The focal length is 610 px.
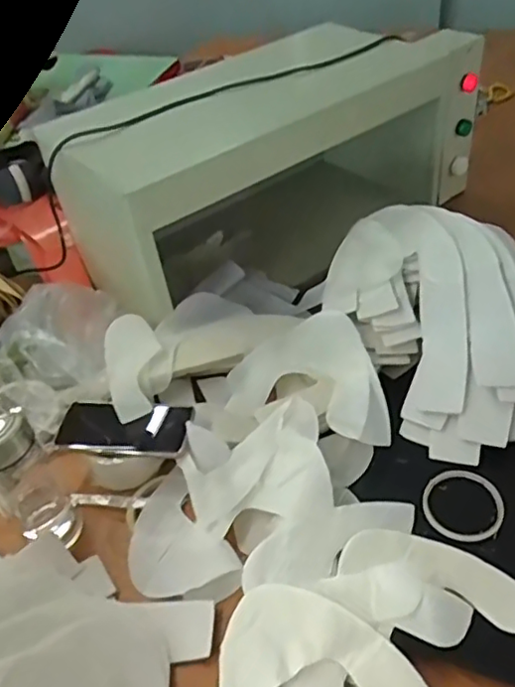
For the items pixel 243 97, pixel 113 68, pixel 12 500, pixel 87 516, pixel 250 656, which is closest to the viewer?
pixel 250 656

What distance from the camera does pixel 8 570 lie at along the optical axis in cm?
62.4

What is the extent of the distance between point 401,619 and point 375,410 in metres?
0.240

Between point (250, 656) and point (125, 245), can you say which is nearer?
point (250, 656)

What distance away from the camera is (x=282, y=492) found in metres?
0.677

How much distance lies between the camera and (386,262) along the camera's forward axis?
81.3cm

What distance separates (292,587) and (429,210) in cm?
52.1

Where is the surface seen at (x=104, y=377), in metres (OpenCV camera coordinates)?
(-0.202, 0.045, 0.811)

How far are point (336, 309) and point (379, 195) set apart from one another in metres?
0.521

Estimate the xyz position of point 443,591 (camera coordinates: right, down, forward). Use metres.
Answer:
(0.179, 0.239, 0.583)

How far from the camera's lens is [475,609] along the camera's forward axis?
577mm

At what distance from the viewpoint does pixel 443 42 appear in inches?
35.71

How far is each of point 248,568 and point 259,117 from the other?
2.122 feet

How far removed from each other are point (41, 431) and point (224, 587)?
1.045 ft

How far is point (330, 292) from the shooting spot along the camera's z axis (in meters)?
0.822

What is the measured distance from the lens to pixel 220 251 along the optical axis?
3.334ft

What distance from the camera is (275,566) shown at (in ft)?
2.076

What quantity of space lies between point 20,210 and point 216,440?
0.615 metres

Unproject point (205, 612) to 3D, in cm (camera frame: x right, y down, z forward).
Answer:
(-5.2, 27.3, 62.1)

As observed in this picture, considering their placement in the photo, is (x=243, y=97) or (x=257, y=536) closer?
(x=257, y=536)

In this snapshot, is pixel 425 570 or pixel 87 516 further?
pixel 87 516

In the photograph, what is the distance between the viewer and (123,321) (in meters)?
0.814

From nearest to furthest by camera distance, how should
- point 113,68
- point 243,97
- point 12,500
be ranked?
point 12,500, point 243,97, point 113,68
